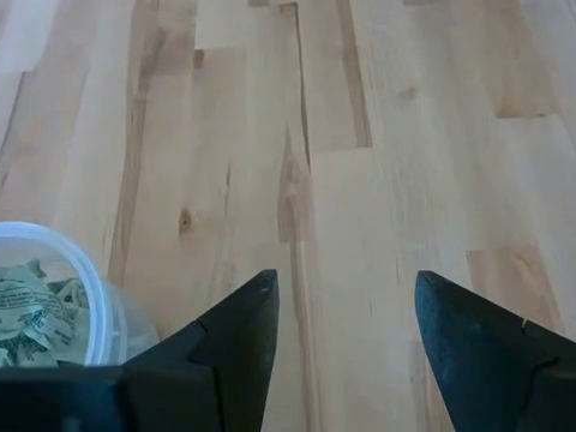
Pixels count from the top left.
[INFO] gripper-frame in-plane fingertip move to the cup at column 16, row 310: left by 12 centimetres, then down by 3 centimetres
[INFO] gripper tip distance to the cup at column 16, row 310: 13 centimetres
